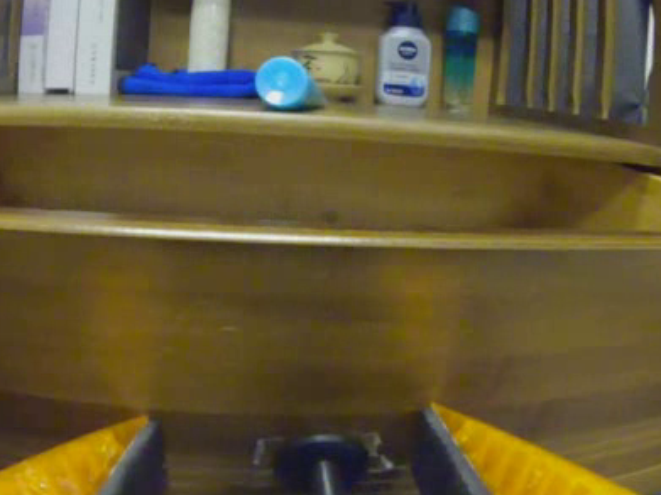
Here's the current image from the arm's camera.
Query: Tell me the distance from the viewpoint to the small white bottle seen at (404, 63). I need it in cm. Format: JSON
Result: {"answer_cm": 59.3}
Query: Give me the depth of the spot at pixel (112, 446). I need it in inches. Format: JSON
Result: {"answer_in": 4.9}
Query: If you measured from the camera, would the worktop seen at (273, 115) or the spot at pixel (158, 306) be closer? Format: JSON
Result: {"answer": "spot at pixel (158, 306)"}
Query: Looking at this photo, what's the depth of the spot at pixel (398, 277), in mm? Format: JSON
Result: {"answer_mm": 135}
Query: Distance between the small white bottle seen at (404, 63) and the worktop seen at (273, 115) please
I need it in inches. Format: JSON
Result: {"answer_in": 14.0}
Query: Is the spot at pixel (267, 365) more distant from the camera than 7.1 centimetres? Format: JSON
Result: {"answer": true}
